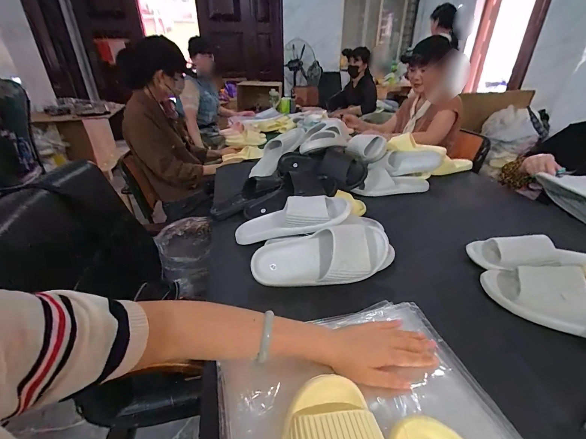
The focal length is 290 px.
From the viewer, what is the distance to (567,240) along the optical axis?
3.305 ft

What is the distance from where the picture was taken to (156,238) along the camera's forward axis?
3.423ft

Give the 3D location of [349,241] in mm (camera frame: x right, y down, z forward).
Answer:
(108, 42, 556)

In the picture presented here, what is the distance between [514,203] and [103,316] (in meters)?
1.299

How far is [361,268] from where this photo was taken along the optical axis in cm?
55.4

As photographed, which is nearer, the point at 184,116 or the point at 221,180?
the point at 221,180

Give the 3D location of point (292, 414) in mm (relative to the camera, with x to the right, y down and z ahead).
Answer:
(-1, 220, 326)

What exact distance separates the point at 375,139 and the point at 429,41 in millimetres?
1104

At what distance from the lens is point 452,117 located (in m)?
1.548

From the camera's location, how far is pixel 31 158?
2.143 metres

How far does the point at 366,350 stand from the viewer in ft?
1.354

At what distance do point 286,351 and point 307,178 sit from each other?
50.9 centimetres

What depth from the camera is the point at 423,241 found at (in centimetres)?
88.5

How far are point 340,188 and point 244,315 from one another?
0.536 metres

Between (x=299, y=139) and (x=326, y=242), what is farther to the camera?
(x=299, y=139)

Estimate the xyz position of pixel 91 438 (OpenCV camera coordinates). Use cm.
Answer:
(-72.2, 78.8, 104.1)

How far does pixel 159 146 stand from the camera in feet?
4.269

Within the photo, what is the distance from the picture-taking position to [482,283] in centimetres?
57.8

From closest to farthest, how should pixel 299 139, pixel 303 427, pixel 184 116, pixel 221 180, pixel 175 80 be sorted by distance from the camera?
pixel 303 427, pixel 299 139, pixel 175 80, pixel 221 180, pixel 184 116

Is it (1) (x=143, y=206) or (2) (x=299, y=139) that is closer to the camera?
(2) (x=299, y=139)

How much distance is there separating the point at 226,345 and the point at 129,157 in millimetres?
1241

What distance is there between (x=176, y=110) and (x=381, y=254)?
212.6 centimetres

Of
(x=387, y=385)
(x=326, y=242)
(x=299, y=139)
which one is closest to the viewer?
(x=387, y=385)
